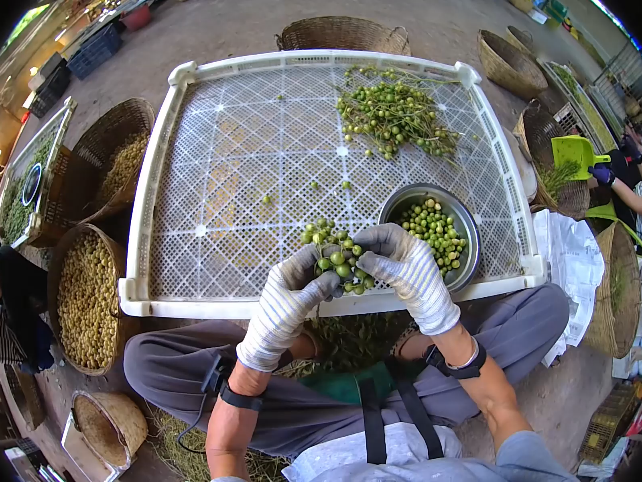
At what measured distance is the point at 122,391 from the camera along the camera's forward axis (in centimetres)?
58.6

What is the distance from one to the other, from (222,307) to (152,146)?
372 mm

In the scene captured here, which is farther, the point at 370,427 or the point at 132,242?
the point at 132,242

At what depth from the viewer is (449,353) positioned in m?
0.276

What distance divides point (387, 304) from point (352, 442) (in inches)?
9.24

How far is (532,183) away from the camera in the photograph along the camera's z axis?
1.999 feet

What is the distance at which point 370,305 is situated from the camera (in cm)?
34.4

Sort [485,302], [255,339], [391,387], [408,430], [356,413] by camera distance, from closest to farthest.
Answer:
[255,339], [408,430], [356,413], [391,387], [485,302]

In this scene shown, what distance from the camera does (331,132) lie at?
0.466 m

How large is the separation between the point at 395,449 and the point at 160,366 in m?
0.374

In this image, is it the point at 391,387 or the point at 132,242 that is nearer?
the point at 132,242

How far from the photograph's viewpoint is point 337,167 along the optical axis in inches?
17.49

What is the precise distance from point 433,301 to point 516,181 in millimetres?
405

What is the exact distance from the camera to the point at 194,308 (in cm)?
33.0

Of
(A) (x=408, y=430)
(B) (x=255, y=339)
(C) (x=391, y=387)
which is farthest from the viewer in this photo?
(C) (x=391, y=387)

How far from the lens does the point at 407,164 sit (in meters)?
0.453

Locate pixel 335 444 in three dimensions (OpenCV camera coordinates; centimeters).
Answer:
(2.4, 32.5, 29.7)

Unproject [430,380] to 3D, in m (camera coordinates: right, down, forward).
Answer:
(0.208, 0.261, 0.378)

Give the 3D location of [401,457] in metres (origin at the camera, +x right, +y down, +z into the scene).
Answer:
(0.124, 0.326, 0.249)

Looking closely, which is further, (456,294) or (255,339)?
(456,294)

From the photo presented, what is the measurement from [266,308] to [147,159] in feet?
1.345

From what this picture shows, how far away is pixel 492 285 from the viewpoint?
361 millimetres

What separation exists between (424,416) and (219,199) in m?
0.541
